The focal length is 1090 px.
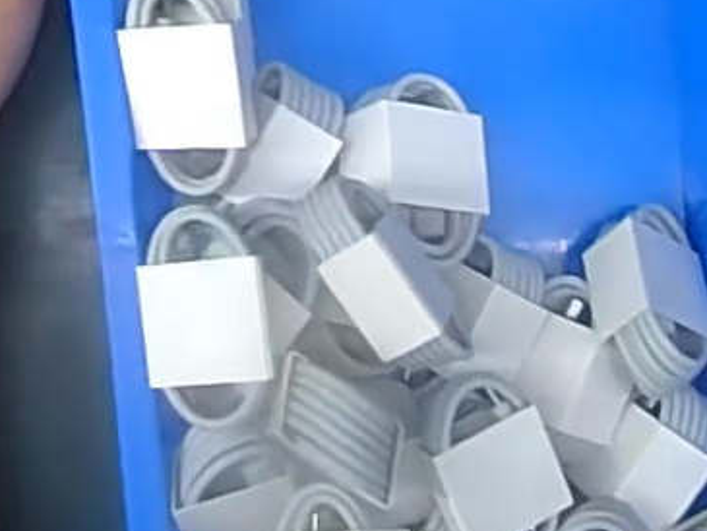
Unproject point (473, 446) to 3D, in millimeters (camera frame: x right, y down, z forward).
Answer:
(37, 55, 329)

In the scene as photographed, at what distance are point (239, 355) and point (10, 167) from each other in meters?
0.145

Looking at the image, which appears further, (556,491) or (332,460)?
(556,491)

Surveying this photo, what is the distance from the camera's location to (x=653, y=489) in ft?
1.164

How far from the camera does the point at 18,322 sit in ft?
1.365

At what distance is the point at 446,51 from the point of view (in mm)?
389

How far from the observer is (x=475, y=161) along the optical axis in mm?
363

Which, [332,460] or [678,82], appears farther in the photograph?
[678,82]

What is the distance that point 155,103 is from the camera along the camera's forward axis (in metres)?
0.333

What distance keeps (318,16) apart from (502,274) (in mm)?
113

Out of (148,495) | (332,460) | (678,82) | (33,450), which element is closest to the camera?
(332,460)

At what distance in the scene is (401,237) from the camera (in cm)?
33.5

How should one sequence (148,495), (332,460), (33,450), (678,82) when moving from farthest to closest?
1. (33,450)
2. (678,82)
3. (148,495)
4. (332,460)

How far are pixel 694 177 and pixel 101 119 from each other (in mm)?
202

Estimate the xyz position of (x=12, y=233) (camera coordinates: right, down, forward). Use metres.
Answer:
(-0.124, -0.011, 0.412)

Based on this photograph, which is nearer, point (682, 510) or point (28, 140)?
point (682, 510)

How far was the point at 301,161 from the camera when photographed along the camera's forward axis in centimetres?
35.5

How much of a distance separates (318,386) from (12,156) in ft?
0.548

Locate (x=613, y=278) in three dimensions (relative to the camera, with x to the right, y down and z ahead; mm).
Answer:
(84, 4, 348)

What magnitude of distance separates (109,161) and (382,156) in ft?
0.273

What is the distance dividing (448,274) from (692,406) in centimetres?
9.5

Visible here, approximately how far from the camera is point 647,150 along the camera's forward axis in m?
0.382

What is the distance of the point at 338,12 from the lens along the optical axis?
0.388m
